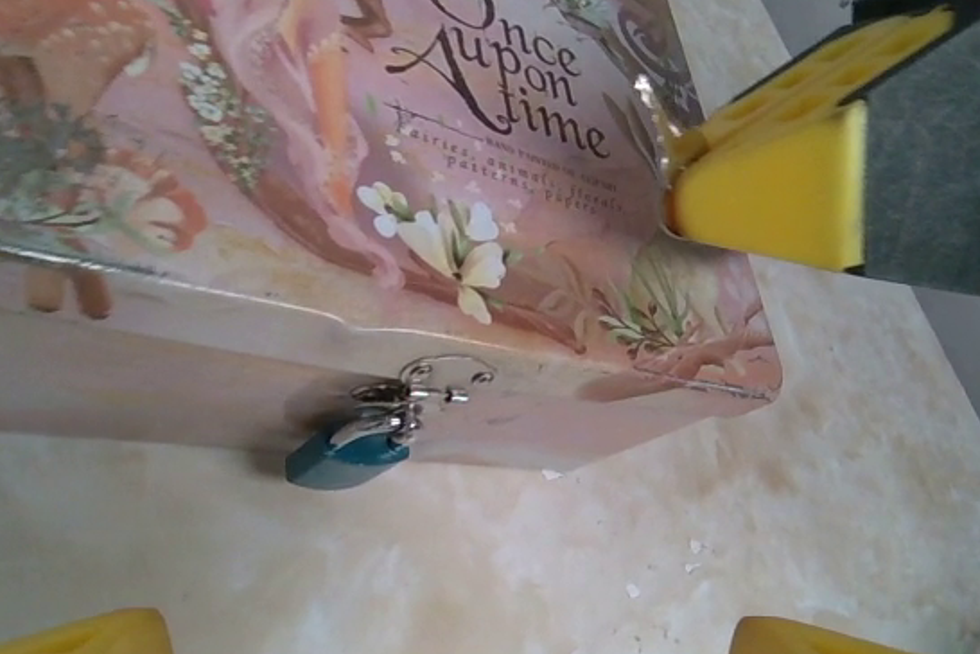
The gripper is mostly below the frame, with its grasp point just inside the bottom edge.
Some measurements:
Relative to my gripper, is the padlock at <345, 453> on the left or the right?
A) left B) right
Answer:
A
the silver hasp at <422, 388> relative to the jaws, all three axes please
Round it.
Answer:
left: 1 cm / up: 1 cm / forward: 7 cm
Need depth of the padlock at <345, 453> from the camera.
A) 26 cm B) 17 cm
Answer:
B
